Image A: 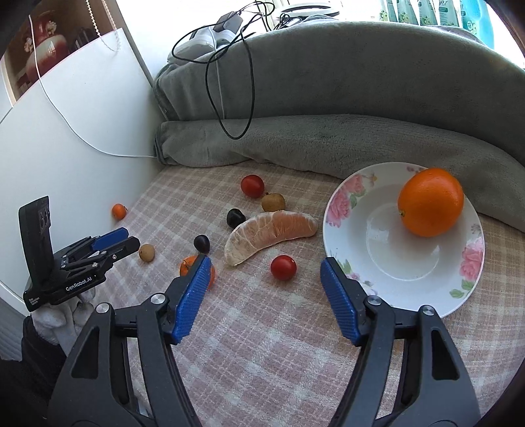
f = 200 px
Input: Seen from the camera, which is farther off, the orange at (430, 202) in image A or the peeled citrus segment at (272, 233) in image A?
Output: peeled citrus segment
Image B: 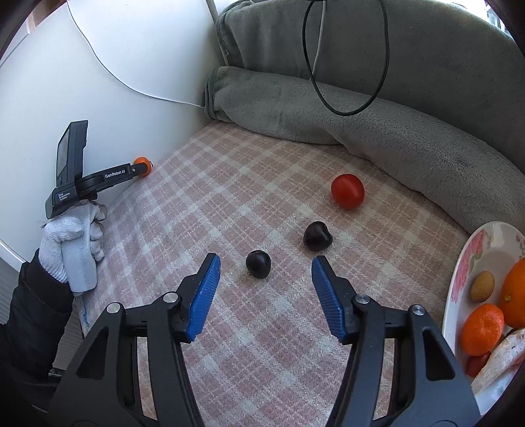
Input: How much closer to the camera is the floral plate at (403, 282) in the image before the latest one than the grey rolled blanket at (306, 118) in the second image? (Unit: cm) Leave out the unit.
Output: 8.0
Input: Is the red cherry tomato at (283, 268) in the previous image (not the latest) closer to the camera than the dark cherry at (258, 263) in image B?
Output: No
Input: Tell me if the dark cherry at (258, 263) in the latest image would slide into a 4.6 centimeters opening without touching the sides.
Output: Yes
